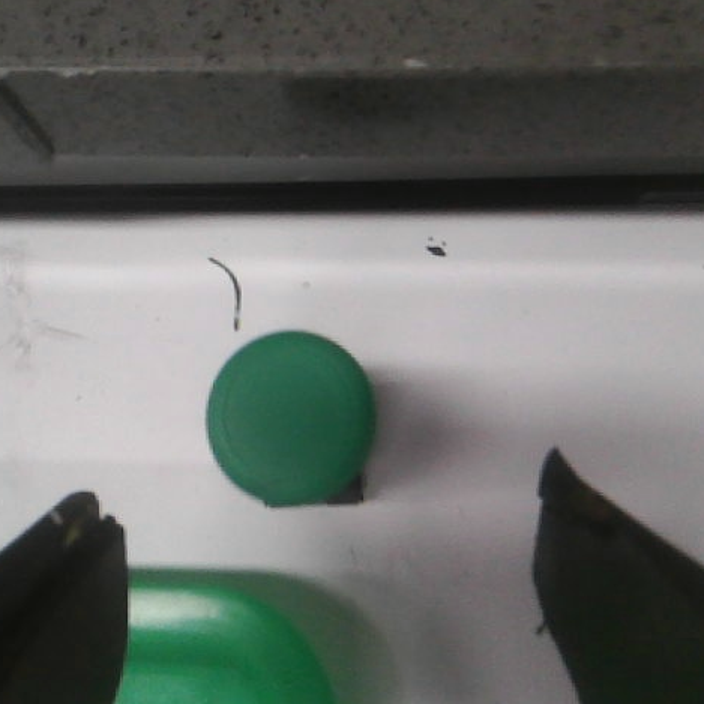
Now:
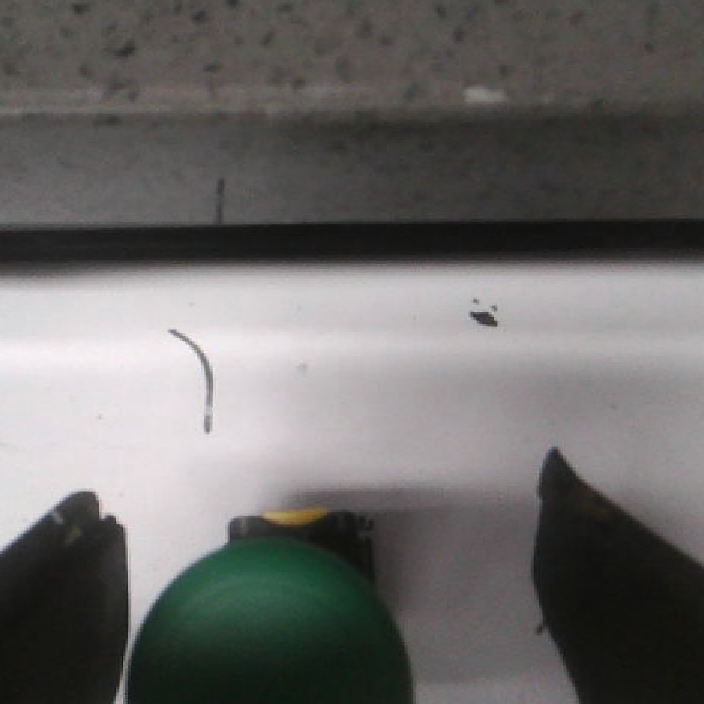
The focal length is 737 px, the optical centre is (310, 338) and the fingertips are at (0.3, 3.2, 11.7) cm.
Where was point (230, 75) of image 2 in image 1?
[276, 51]
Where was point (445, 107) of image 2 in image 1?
[394, 69]
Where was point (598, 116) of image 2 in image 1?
[478, 79]
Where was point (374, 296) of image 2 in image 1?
[358, 234]
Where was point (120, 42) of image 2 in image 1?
[214, 32]
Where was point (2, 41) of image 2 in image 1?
[146, 29]
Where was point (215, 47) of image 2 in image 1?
[267, 35]
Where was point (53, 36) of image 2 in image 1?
[176, 27]
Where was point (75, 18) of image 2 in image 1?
[189, 18]
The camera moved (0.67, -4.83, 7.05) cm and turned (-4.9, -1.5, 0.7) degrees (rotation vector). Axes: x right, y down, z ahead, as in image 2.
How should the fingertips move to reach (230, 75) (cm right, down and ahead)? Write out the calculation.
Same point in image 1: (276, 51)
Lens distortion: small
Without the rotation = (276, 51) rotated by (4.9, 1.5, -0.7) degrees = (290, -24)
Shift in y = -24 - 75 = -99 px
Pixels from centre = -24 - 338 = -362 px
Depth = (focal length * move down - pixels from centre * move ahead) / shift = (737 * (-4.83) - (-362) * 7.05) / (-99) = (-3559.71 - (-2552.1)) / (-99) = -1007.61 / (-99) = 10.2 cm
Right of the camera = (x - centre x) * depth / focal length = (230 - 310) * 10.2 / 737 = -1.1 cm
Down from the camera = (y - centre y) * depth / focal length = (75 - 338) * 10.2 / 737 = -3.6 cm
Offset = (right, down, depth) - fingertips = (-1.1, -3.6, 10.2) - (0.3, 3.2, 11.7) = (-1.4, -6.8, -1.5) cm
Between the fingers? no
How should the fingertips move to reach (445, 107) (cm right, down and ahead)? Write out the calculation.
Same point in image 1: (394, 69)
Lens distortion: small
Without the rotation = (394, 69) rotated by (4.9, 1.5, -0.7) degrees = (413, -7)
Shift in y = -7 - 107 = -114 px
Pixels from centre = -7 - 338 = -345 px
Depth = (focal length * move down - pixels from centre * move ahead) / shift = (737 * (-4.83) - (-345) * 7.05) / (-114) = (-3559.71 - (-2432.25)) / (-114) = -1127.46 / (-114) = 9.9 cm
Right of the camera = (x - centre x) * depth / focal length = (445 - 310) * 9.9 / 737 = 1.8 cm
Down from the camera = (y - centre y) * depth / focal length = (107 - 338) * 9.9 / 737 = -3.1 cm
Offset = (right, down, depth) - fingertips = (1.8, -3.1, 9.9) - (0.3, 3.2, 11.7) = (1.5, -6.3, -1.8) cm
Between the fingers? no
